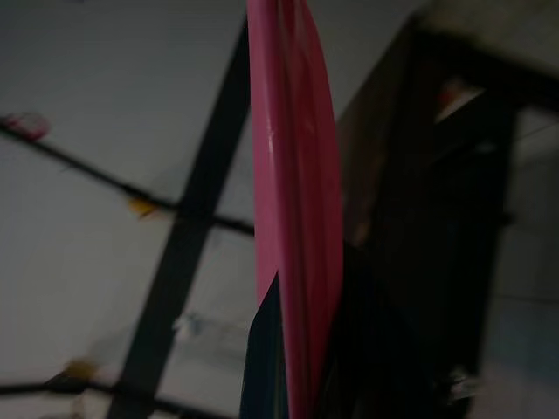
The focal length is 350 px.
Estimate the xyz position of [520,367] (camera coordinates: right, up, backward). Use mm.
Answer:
(594, -410, -879)

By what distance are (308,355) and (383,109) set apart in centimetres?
44.5

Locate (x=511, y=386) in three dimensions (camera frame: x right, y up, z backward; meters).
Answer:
(0.576, -0.459, -0.885)

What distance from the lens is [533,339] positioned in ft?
2.843

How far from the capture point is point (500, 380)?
3.006 ft

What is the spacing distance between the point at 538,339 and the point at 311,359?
1044mm

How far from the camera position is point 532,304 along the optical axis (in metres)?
0.888

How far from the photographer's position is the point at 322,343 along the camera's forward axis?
0.221 ft

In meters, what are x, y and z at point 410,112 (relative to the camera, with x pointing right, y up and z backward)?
(0.172, 0.122, -0.472)

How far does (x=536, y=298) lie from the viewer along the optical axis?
2.895 ft

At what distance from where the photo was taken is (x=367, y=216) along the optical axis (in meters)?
0.432

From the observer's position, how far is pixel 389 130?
455 mm

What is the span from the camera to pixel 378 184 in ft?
1.444

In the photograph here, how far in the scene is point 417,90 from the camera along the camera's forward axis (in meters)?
0.483
